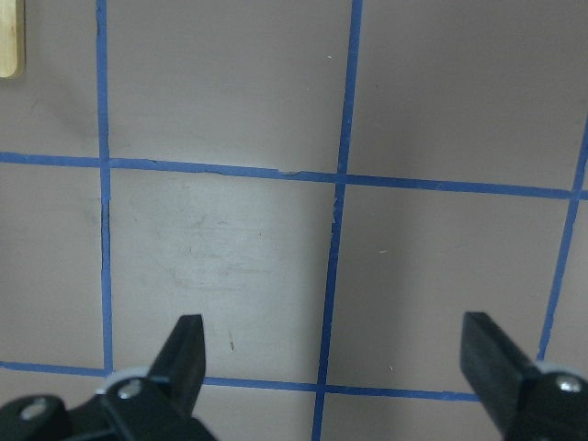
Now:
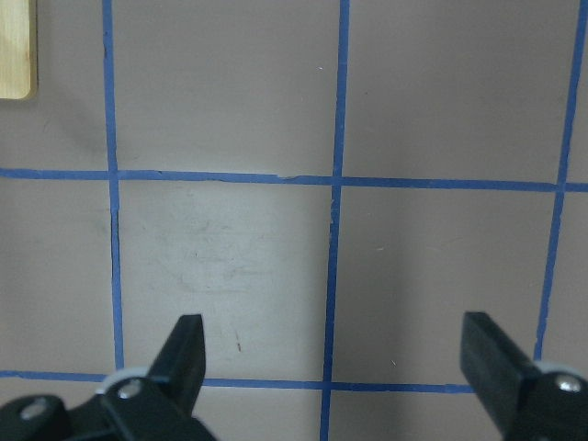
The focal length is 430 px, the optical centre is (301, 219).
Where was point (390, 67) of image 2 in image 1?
[404, 59]
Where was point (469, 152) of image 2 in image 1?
[482, 154]
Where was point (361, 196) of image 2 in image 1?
[366, 195]
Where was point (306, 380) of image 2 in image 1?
[300, 382]
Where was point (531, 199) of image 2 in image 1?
[544, 206]
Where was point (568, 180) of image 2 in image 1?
[584, 187]
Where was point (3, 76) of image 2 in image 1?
out of view
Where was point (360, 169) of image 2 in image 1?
[366, 167]
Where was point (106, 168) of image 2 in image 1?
[97, 155]
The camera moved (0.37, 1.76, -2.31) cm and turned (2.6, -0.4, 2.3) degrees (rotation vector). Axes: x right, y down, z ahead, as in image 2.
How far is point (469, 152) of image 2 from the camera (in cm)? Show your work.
Match in image 1: (482, 154)
Lens distortion: small
Corrected for the turn = (482, 154) rotated by (-2.6, 0.4, -2.3) degrees = (482, 166)
Parallax in y = 166 - 152 = 14 px
Pixels from centre = 166 - 219 = -53 px
Depth = (focal length * move down - pixels from centre * move ahead) / parallax = (430 * 1.76 - (-53) * (-2.31)) / 14 = (756.8 - 122.43) / 14 = 634.37 / 14 = 45.3 cm
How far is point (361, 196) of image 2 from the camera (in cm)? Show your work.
Match in image 1: (366, 195)
Lens distortion: small
Corrected for the turn = (366, 195) rotated by (-2.6, 0.4, -2.3) degrees = (368, 212)
Parallax in y = 212 - 196 = 16 px
Pixels from centre = 212 - 219 = -7 px
Depth = (focal length * move down - pixels from centre * move ahead) / parallax = (430 * 1.76 - (-7) * (-2.31)) / 16 = (756.8 - 16.17) / 16 = 740.63 / 16 = 46.3 cm
